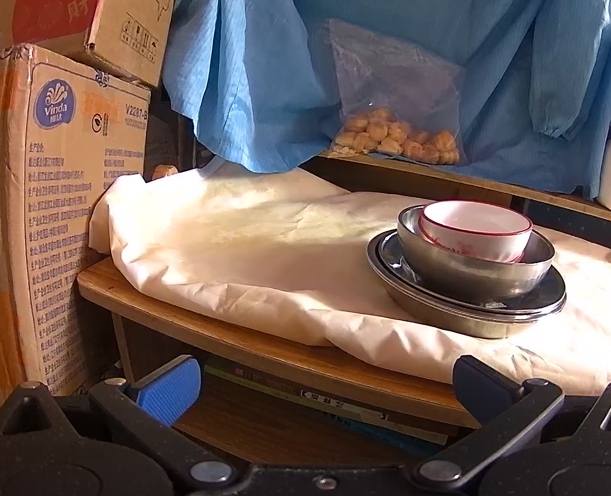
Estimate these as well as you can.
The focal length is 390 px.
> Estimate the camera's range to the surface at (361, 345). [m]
Maybe 0.209 meters.
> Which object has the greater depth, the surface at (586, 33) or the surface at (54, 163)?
The surface at (586, 33) is more distant.
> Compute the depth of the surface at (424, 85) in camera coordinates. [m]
It's about 0.532 meters away.
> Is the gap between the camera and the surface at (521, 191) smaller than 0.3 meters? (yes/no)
no
